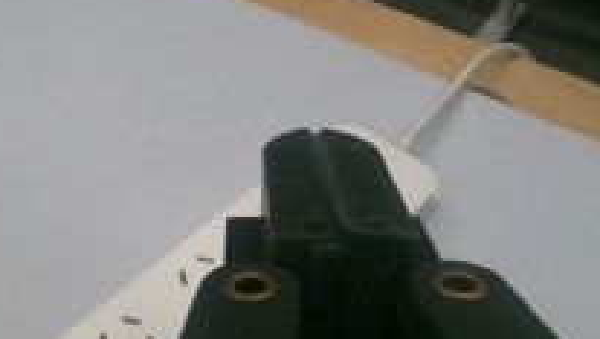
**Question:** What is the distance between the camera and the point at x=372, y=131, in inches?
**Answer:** 15.6 inches.

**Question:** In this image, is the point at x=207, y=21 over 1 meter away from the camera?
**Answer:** No.

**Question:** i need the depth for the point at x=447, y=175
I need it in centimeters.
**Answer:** 38.0 centimeters.

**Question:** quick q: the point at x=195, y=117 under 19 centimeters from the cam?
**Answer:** No.

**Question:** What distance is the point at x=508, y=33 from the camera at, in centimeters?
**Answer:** 181.5 centimeters.

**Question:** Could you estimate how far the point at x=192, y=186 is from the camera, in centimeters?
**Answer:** 34.4 centimeters.

